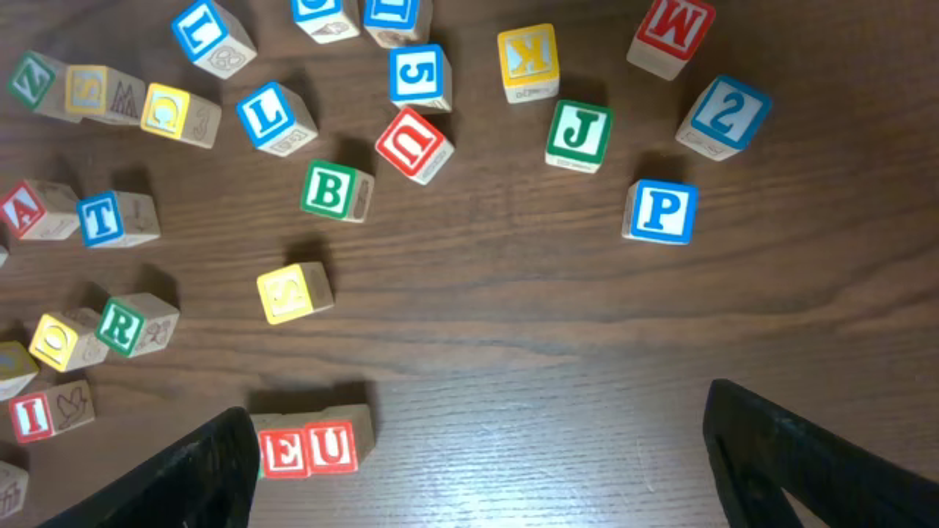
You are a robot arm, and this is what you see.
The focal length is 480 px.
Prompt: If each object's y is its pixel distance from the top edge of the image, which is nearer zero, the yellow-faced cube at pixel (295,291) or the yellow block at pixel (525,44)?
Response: The yellow block.

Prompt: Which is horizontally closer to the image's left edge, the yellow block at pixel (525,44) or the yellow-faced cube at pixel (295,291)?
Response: The yellow-faced cube.

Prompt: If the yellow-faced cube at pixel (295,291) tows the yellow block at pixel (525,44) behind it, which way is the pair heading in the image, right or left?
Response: Left.

